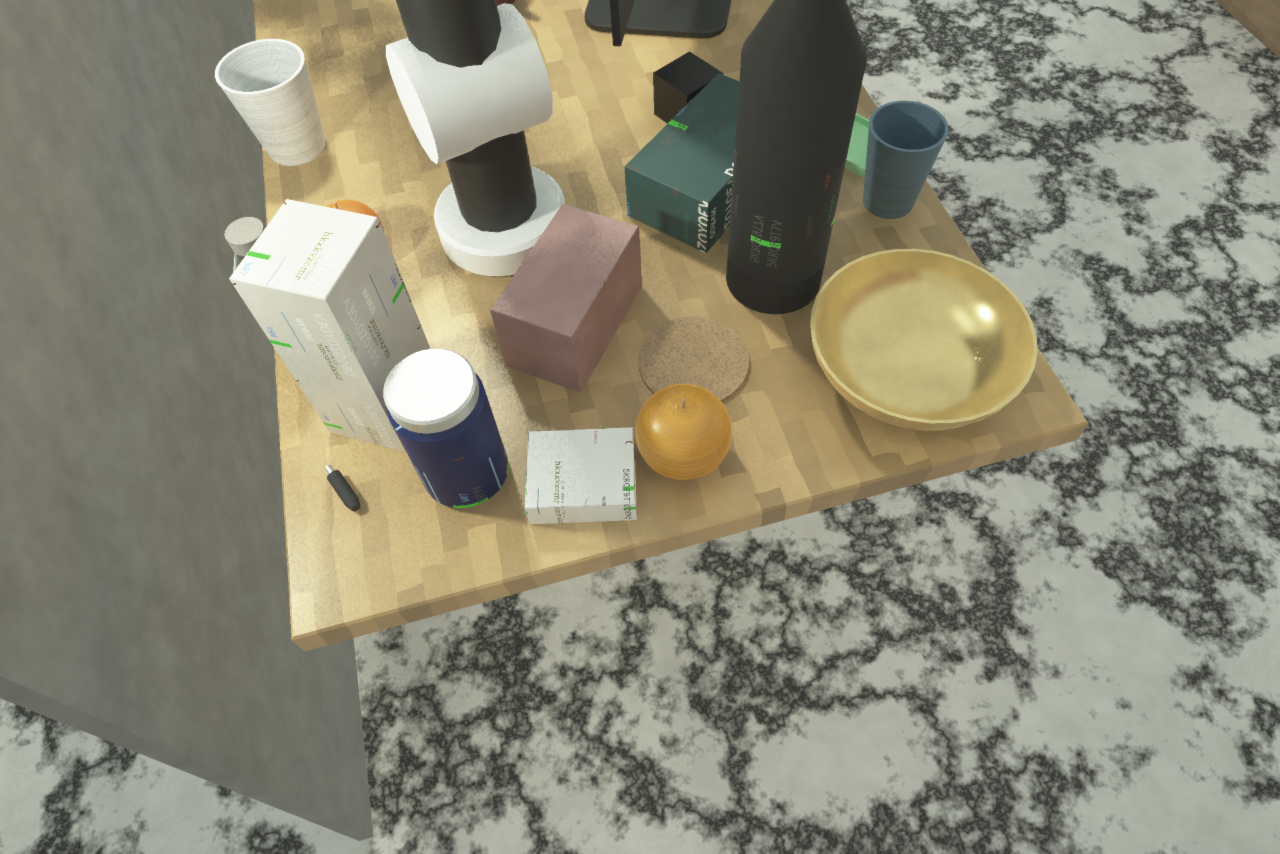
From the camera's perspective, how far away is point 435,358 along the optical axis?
61.1 centimetres

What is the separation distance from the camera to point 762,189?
66.6 centimetres

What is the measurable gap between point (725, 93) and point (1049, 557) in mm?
953

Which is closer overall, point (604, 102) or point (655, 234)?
point (655, 234)

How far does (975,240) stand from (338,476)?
1470 mm

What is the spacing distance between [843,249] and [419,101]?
405mm

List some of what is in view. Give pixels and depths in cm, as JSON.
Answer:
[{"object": "cup", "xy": [279, 106], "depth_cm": 84.5}, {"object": "bowl", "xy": [922, 339], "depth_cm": 75.6}]

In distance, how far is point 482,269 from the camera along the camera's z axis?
2.654ft

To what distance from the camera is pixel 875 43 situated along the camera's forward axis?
6.933 ft

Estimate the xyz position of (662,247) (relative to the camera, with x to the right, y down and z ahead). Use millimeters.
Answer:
(22, -173, 831)

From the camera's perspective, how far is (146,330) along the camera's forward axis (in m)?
0.887

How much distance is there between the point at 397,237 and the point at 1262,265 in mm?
1691

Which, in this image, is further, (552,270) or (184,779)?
(184,779)

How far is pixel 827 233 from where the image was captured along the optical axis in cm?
72.1

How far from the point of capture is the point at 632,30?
1.009 metres

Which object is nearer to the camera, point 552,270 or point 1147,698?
point 552,270

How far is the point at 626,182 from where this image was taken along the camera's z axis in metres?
0.817

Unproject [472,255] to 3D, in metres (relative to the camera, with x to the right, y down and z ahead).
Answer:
(-0.155, -0.158, 0.796)
